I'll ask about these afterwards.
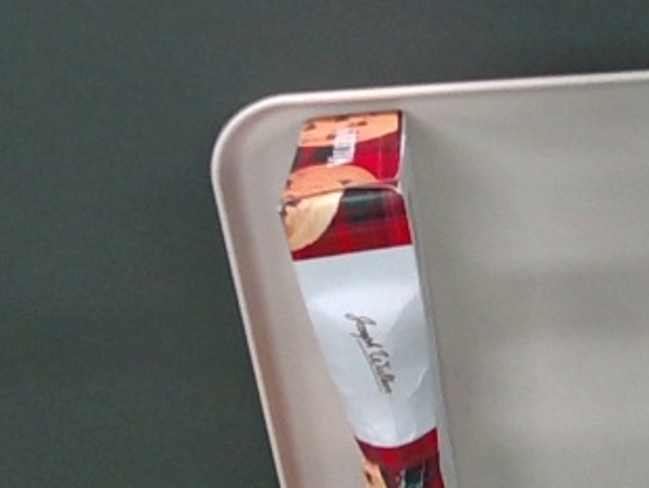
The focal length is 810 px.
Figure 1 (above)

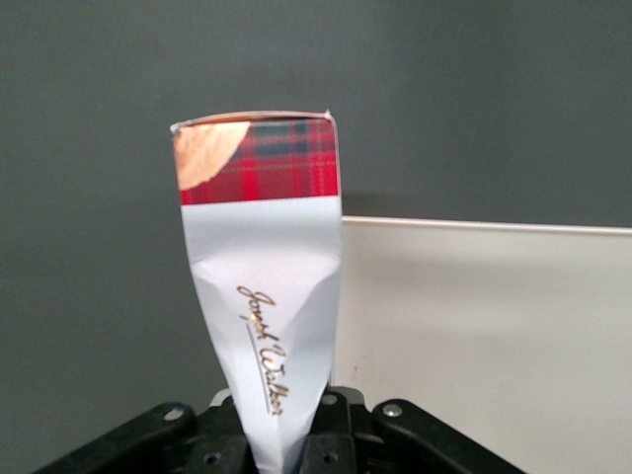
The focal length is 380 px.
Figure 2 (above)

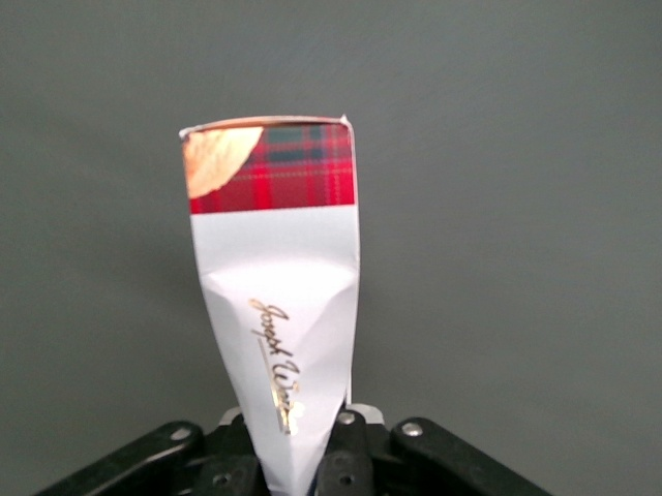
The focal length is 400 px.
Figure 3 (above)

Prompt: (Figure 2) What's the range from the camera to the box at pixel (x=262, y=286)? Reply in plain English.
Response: The photo places the box at pixel (x=262, y=286) at a depth of 96 mm.

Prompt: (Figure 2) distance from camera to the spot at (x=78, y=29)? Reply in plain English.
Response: The z-distance from the camera to the spot at (x=78, y=29) is 286 mm.

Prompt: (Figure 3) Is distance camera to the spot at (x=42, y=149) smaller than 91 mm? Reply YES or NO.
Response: NO

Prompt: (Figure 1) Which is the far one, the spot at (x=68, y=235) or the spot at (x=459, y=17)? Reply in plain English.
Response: Of the spot at (x=68, y=235) and the spot at (x=459, y=17), the one with the larger depth is the spot at (x=68, y=235).

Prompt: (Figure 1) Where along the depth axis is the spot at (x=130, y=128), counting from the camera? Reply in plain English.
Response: The estimated depth of the spot at (x=130, y=128) from the camera is 339 mm.

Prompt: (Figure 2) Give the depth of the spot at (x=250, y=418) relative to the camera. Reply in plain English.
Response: The spot at (x=250, y=418) is at a depth of 98 mm.

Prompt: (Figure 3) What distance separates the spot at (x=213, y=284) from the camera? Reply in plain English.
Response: The camera sees the spot at (x=213, y=284) at a depth of 96 mm.

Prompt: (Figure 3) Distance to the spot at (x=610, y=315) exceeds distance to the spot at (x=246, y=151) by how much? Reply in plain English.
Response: The range offset of the spot at (x=610, y=315) beyond the spot at (x=246, y=151) is 167 mm.

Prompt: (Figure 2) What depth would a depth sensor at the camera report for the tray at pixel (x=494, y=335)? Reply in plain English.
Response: Relative to the camera, the tray at pixel (x=494, y=335) sits at a depth of 316 mm.

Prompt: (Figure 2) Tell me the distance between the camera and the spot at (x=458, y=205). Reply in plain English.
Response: The estimated depth of the spot at (x=458, y=205) from the camera is 294 mm.

